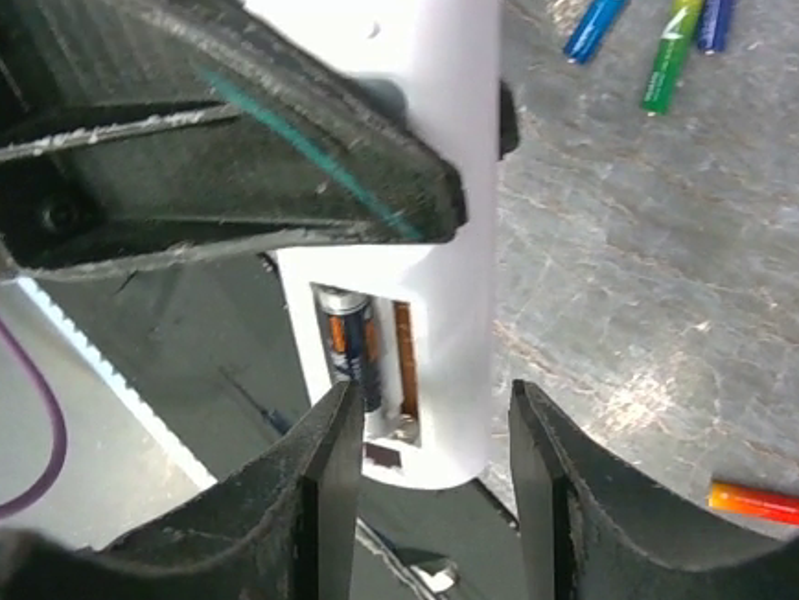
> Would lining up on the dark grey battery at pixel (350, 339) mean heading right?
no
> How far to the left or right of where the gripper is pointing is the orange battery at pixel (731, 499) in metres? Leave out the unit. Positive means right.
0.120
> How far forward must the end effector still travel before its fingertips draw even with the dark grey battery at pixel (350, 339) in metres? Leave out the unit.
0.008
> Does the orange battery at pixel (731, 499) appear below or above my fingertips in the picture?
below
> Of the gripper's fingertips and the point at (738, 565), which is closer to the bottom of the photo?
the point at (738, 565)
